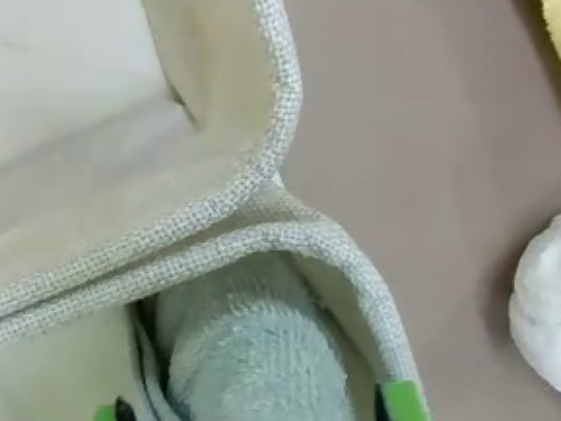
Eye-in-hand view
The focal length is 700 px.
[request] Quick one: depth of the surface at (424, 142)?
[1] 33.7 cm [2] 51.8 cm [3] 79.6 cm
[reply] 1
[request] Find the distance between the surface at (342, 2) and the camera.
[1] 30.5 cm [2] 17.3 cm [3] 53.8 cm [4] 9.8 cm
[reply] 1
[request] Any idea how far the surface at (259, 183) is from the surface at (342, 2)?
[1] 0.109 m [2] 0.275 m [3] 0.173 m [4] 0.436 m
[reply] 3
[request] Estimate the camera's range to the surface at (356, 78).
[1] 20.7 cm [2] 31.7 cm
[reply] 2
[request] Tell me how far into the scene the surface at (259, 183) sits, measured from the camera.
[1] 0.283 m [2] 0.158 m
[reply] 2
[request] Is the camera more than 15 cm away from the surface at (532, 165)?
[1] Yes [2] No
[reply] 1
